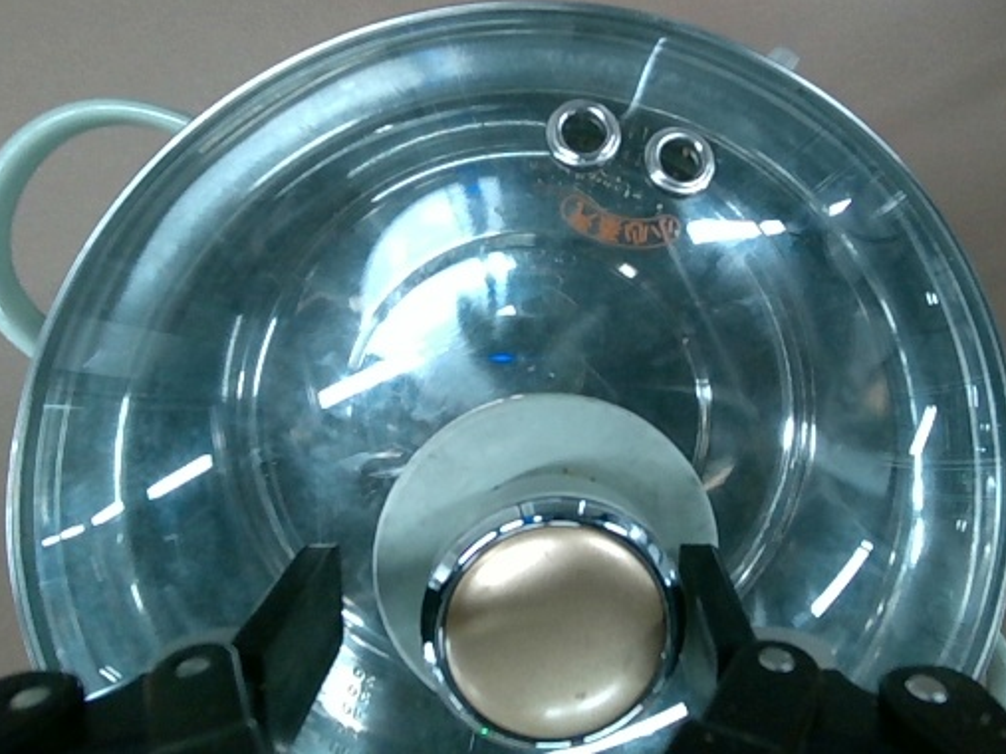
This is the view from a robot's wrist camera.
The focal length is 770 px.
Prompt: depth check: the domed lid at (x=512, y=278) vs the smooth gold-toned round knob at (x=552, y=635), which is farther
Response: I think the domed lid.

